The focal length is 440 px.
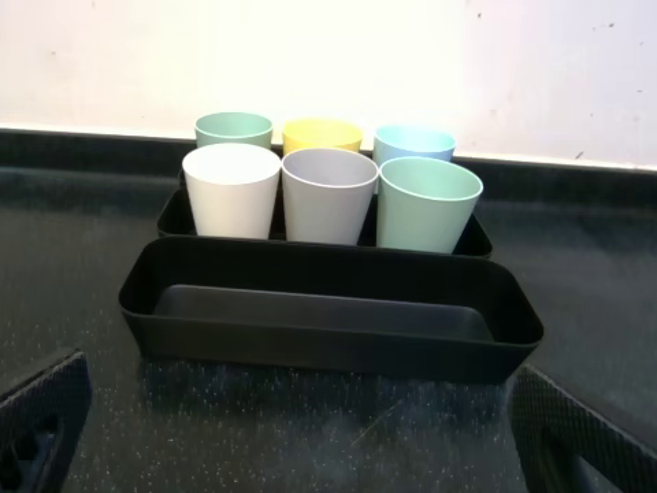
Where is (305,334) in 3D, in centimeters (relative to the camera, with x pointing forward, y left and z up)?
(29.3, 1.6, -5.8)

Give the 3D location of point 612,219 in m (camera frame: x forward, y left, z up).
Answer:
(0.601, -0.356, 0.034)

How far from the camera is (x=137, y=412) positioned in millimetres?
271

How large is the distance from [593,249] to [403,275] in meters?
0.279

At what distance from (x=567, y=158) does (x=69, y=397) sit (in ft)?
2.146

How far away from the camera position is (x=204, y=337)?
0.293m

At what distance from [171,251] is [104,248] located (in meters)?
0.118

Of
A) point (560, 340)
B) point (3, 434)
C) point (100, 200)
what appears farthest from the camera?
point (100, 200)

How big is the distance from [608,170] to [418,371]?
1.419 feet

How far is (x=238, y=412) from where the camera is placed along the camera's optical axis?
28.2 cm

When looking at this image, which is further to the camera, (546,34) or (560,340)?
(546,34)

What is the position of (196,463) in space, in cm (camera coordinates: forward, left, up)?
(24.9, 7.7, -12.6)

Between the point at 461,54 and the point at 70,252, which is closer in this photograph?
the point at 70,252

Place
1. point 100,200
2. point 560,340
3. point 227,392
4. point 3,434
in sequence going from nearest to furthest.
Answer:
point 3,434, point 227,392, point 560,340, point 100,200

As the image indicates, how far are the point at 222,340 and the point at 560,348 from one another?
271 millimetres

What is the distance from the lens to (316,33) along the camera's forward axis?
1.694 feet

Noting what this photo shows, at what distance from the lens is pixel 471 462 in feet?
0.912

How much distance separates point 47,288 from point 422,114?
465mm

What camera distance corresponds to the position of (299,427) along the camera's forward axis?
0.280 m

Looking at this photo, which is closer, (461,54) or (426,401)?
(426,401)

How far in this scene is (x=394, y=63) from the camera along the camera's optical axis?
53.9 cm

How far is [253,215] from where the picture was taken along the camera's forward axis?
0.367 m

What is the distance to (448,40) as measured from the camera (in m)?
0.530
